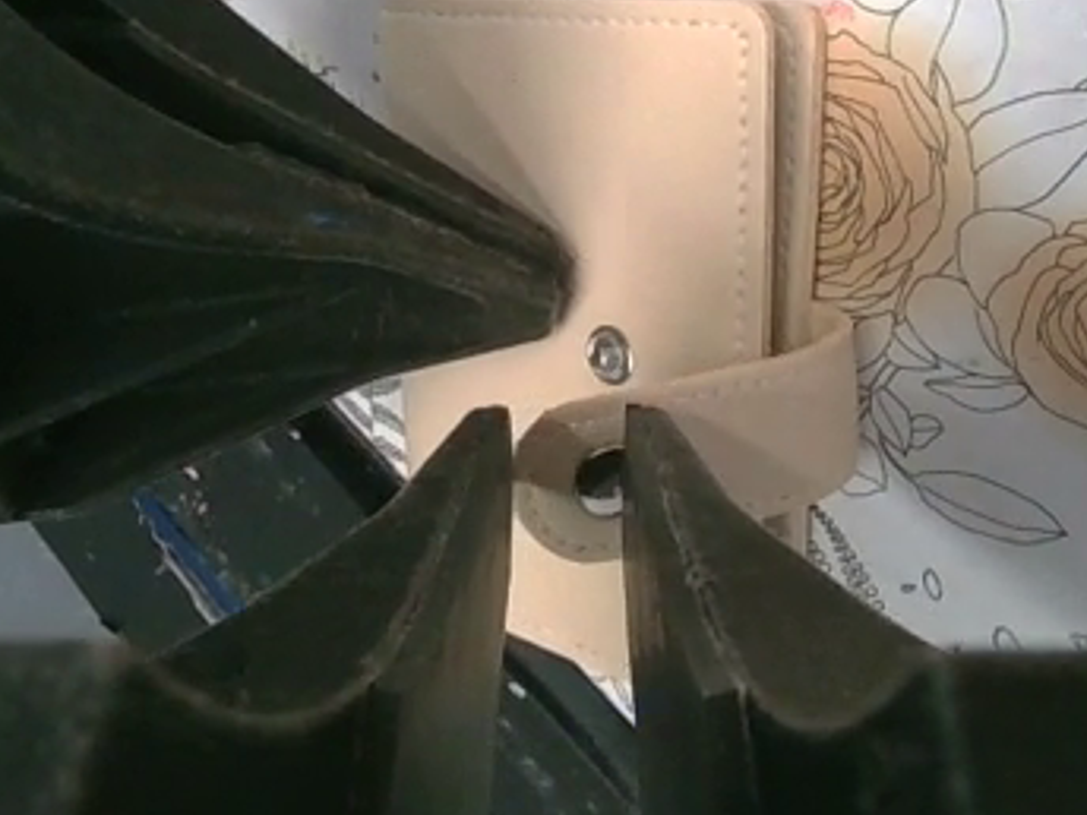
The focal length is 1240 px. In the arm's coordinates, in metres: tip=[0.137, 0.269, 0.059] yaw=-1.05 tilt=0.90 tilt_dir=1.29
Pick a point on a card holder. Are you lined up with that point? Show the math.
Card holder: pixel (649, 124)
Where the gripper would land if lowered vertically: (585, 427)
Error right in the image ≈ -0.012 m (measured parallel to the ground, though from here the point appears right of the landing spot)
Error up in the image ≈ 0.033 m
Image right, in the arm's axes = (cos(yaw), sin(yaw)) = (cos(-1.05), sin(-1.05)) = (0.498, -0.867)
Image up, in the arm's axes = (-sin(yaw), cos(yaw)) = (0.867, 0.498)
Move = error right × image right + error up × image up = -0.012 × (0.498, -0.867) + 0.033 × (0.867, 0.498) = (0.023, 0.027) m
New position = tip + move = (0.137, 0.269) + (0.023, 0.027) = (0.160, 0.296) m
Length of the move = √(0.023² + 0.027²) = 0.035 m
Lined up (within 0.02 m)? 0.035 ≥ 0.02, so no
